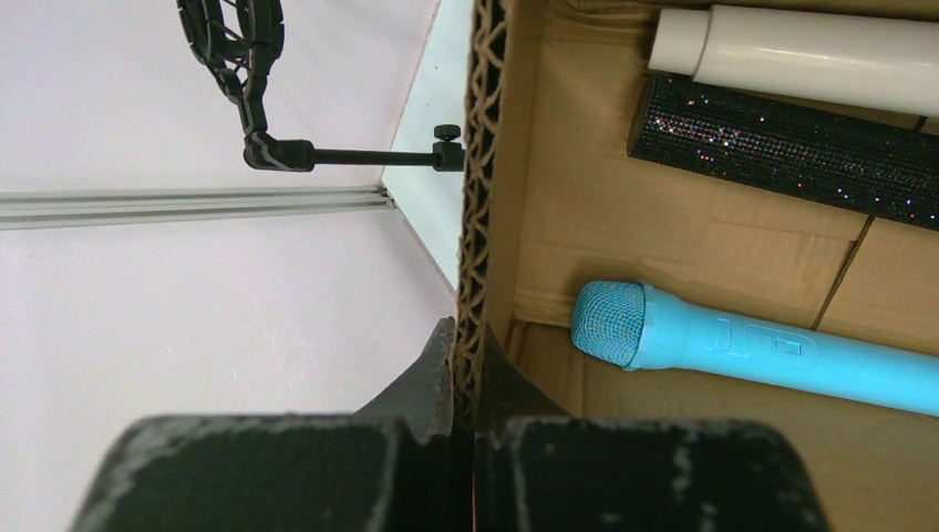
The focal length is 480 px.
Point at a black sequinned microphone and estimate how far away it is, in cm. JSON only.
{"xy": [816, 155], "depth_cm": 21.1}
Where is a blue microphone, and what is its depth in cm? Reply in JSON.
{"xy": [637, 327], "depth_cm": 24.5}
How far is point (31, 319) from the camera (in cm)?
47.4
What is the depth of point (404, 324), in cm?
67.4
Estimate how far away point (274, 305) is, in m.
0.606
